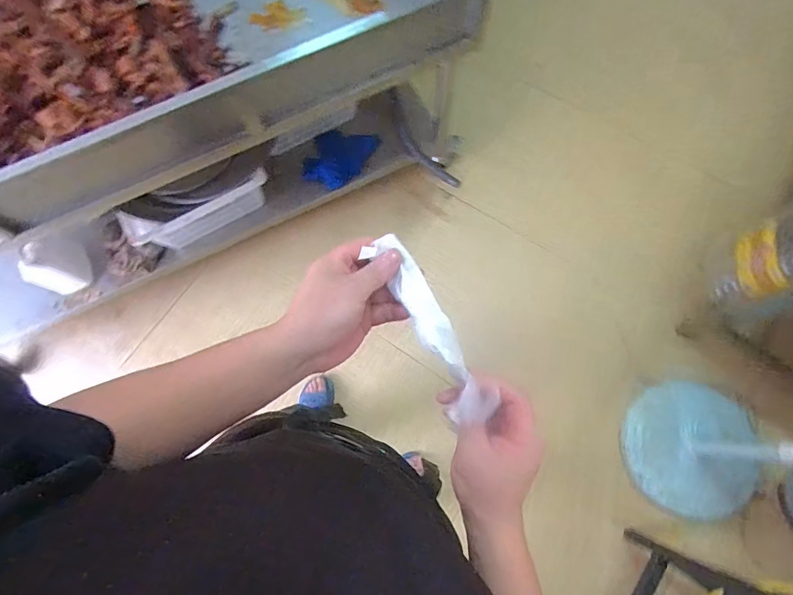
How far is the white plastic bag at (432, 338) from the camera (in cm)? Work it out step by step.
Opposite edges: (379, 238), (483, 421)
Physical size: about 17.8 cm
Size in pixels = sqrt((483 - 379)^2 + (421 - 238)^2) = 210 px
Focal length: about 430 px
Depth = focal length * physical size / size in pixels = 430 * 17.8 / 210 = 36.4 cm
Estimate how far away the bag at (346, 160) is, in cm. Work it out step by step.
Opposite edges: (357, 134), (329, 190)
Physical size: about 19.5 cm
Size in pixels = sqrt((357 - 329)^2 + (190 - 134)^2) = 63 px
Depth = focal length * physical size / size in pixels = 430 * 19.5 / 63 = 133.1 cm
